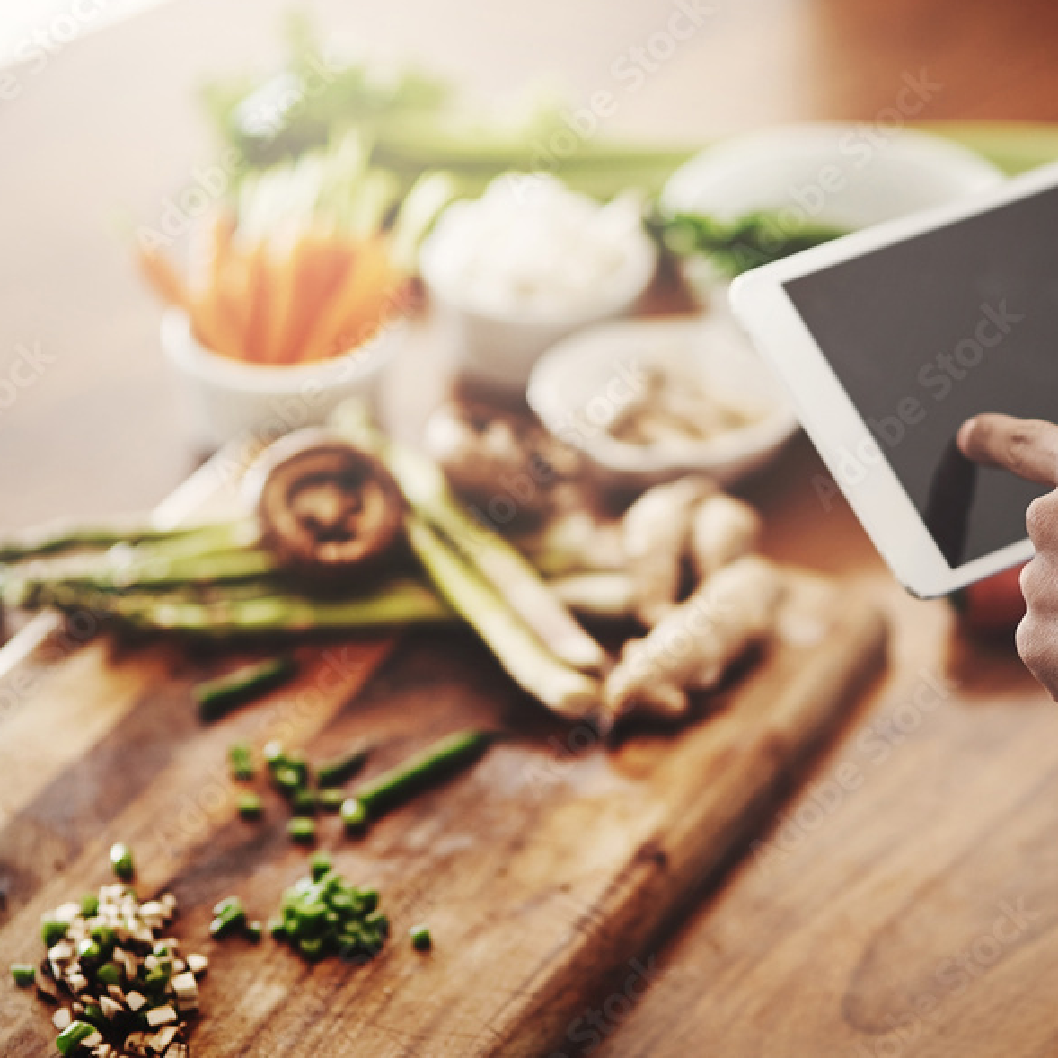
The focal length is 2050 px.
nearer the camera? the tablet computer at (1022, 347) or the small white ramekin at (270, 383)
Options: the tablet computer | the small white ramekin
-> the tablet computer
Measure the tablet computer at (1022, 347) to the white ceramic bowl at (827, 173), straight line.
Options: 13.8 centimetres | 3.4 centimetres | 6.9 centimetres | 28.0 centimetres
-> 28.0 centimetres
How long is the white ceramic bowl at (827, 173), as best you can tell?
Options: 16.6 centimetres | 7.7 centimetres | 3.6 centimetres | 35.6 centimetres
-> 16.6 centimetres
